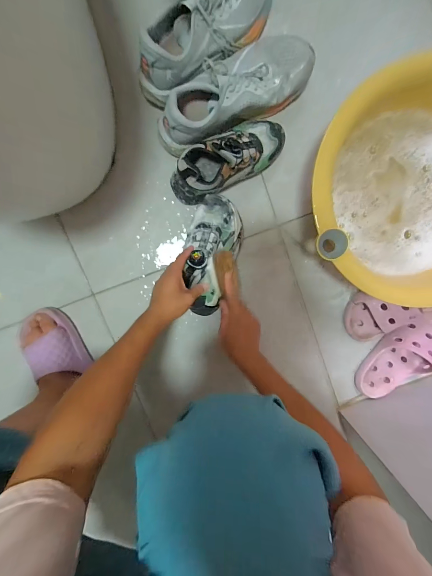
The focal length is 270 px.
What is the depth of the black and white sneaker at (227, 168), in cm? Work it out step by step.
Edges: (171, 186), (284, 130)
Real size across the view ≈ 22.7 cm
Apparent size = √((284 - 171)² + (186 - 130)²) = 126 px
Distance = focal length × real size / apparent size = 270 × 22.7 / 126 = 48.6 cm
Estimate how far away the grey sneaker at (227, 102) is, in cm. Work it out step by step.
Edges: (158, 133), (315, 54)
Real size across the view ≈ 30.5 cm
Apparent size = √((315 - 158)² + (133 - 54)²) = 176 px
Distance = focal length × real size / apparent size = 270 × 30.5 / 176 = 46.8 cm
